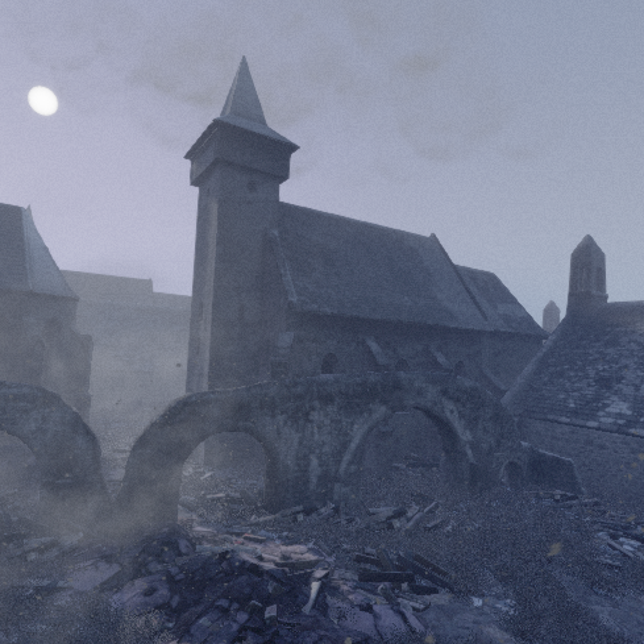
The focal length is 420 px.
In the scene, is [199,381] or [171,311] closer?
[199,381]

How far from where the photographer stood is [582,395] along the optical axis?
2104 centimetres

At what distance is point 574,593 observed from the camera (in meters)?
10.6

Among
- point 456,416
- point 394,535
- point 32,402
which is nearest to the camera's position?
point 32,402

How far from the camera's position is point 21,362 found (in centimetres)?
1877

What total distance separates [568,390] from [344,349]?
11.6 m

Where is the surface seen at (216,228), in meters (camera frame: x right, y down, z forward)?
(-4.81, -4.22, 18.75)

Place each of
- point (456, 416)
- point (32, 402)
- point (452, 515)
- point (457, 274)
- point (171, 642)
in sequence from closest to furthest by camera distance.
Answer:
point (171, 642) → point (32, 402) → point (452, 515) → point (456, 416) → point (457, 274)

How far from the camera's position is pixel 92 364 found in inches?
1316

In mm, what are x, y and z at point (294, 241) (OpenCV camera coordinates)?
(-1440, -3973, 20836)

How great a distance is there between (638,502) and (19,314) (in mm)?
27554

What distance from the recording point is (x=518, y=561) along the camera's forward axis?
11.9 m

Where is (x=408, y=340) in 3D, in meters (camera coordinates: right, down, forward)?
(4.29, 0.93, 21.63)

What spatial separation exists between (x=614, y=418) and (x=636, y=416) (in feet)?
2.53

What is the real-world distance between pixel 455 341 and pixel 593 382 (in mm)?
6511

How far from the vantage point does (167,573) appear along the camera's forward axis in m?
8.80

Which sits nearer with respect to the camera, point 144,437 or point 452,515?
point 144,437

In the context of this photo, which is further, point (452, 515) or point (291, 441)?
point (452, 515)

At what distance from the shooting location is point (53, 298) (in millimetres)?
20509

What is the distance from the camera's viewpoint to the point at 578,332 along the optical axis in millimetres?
24723

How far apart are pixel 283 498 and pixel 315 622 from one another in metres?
5.35

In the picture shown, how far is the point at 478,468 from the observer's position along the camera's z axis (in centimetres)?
1675

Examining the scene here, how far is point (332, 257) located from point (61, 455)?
48.5 ft
